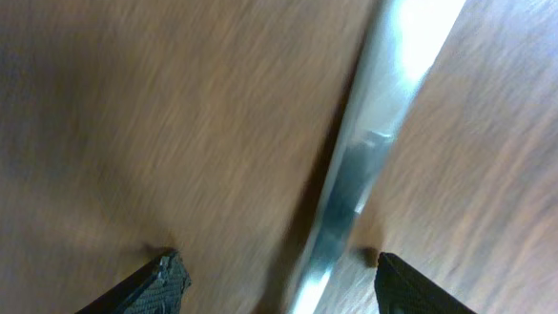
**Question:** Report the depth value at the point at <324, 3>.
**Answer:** 7.1 cm.

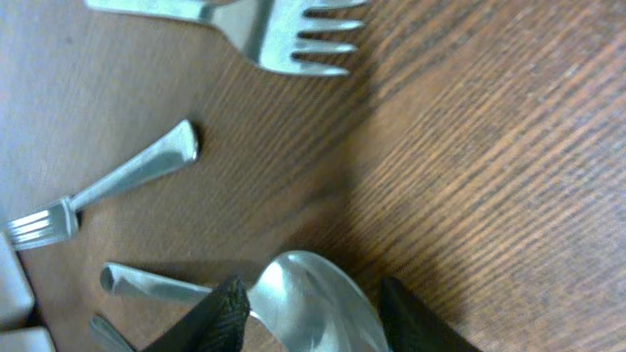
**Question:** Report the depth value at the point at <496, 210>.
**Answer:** 8.1 cm.

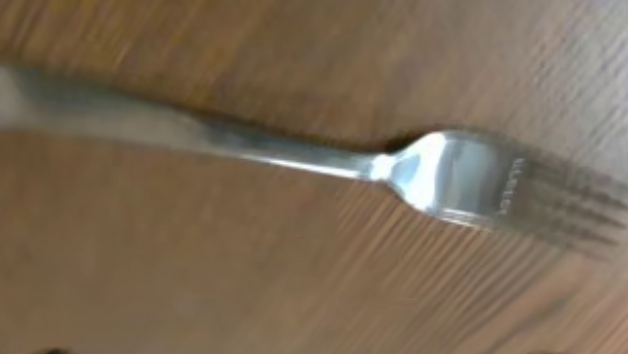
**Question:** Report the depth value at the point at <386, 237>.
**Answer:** 20.8 cm.

